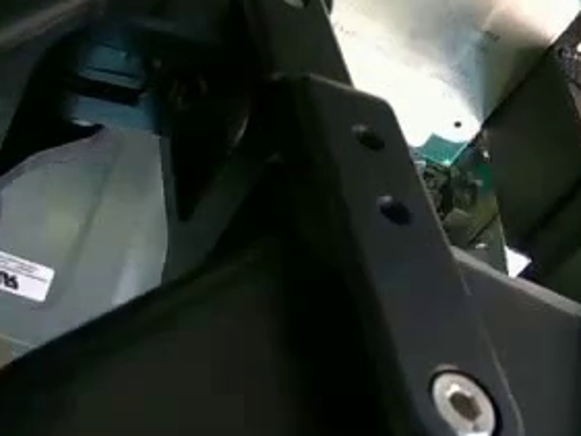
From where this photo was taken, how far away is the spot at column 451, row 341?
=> ~2.8 inches
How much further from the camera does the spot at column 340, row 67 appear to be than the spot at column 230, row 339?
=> ~1.3 inches
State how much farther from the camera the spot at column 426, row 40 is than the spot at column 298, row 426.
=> ~3.2 inches
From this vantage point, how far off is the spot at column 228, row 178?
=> ~4.1 inches
